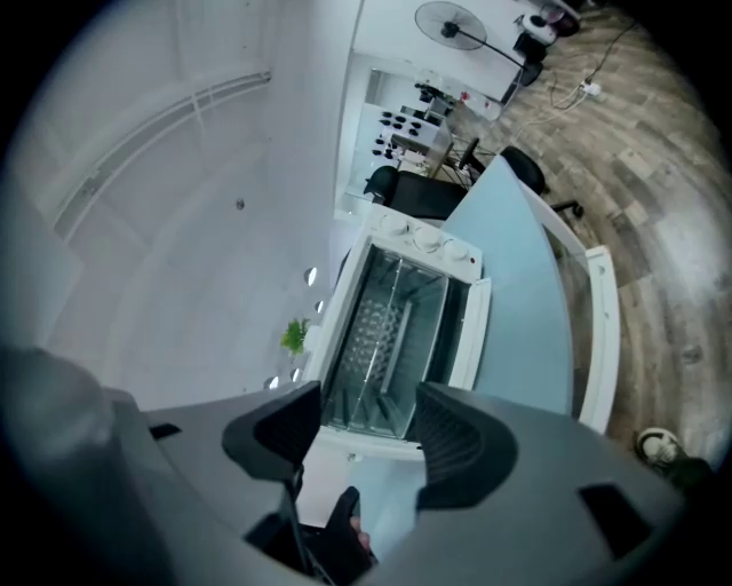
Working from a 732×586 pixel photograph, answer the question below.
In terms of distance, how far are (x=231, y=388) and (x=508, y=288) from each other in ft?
16.542

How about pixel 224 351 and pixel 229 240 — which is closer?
pixel 229 240

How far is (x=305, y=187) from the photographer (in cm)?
335.0

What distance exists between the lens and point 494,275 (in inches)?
11.25

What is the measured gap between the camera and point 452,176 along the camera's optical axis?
125.8 cm

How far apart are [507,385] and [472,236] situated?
365 millimetres

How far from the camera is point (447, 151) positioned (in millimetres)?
940

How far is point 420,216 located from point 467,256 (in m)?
0.714

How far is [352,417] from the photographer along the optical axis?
0.281 m

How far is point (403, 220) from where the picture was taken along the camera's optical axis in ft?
0.948

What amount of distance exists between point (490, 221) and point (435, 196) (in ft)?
2.599

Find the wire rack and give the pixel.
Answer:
(383, 333)

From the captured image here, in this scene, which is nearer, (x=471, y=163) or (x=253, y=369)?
(x=471, y=163)

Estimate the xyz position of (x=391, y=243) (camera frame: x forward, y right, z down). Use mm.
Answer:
(289, 41, -92)

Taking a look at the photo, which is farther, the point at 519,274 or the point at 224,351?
the point at 224,351

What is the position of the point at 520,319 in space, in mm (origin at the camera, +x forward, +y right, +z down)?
(201, 222, 34)

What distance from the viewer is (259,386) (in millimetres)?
4171

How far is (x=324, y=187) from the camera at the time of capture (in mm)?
3092
